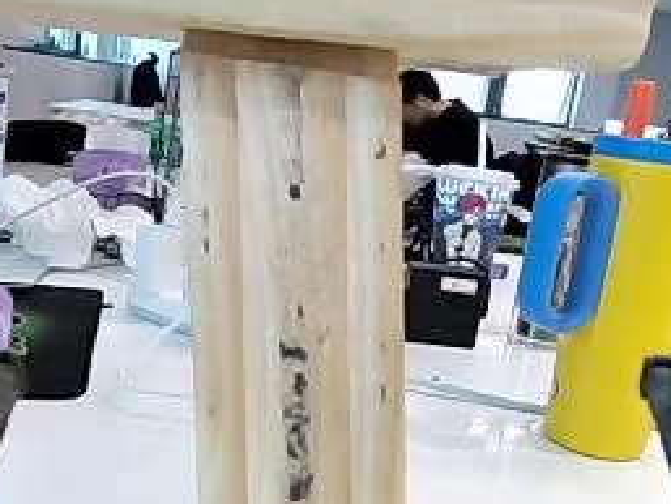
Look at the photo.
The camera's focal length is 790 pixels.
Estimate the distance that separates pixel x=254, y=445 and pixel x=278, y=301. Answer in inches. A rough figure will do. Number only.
1

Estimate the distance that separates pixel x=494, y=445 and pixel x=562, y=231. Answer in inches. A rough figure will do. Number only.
6

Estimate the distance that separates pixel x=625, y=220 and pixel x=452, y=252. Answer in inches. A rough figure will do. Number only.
13

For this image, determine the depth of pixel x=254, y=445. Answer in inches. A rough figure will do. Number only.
5

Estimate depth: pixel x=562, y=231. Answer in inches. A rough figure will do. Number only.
19

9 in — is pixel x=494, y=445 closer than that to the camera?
No

